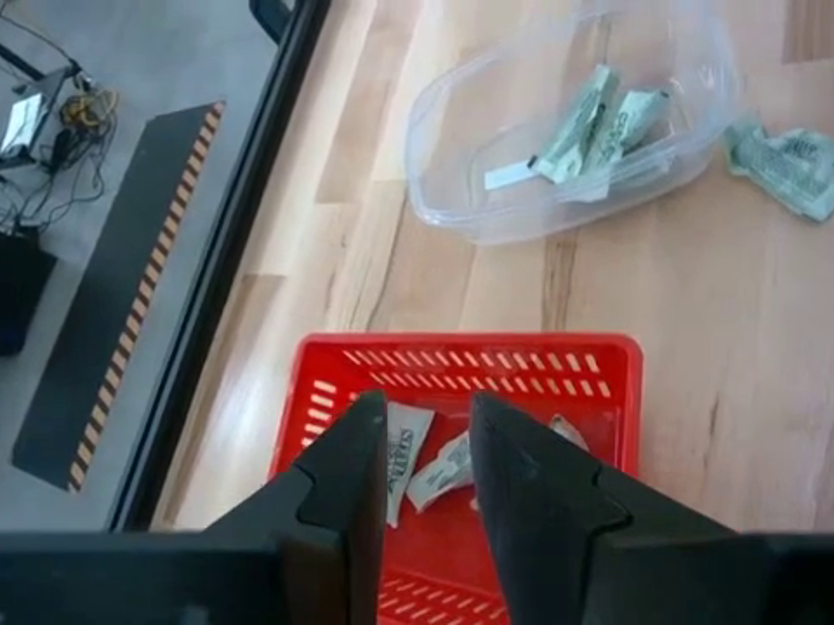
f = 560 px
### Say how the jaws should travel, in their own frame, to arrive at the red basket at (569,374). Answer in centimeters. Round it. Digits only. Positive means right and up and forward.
(7, -4, 11)

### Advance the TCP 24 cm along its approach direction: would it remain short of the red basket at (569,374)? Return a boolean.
false

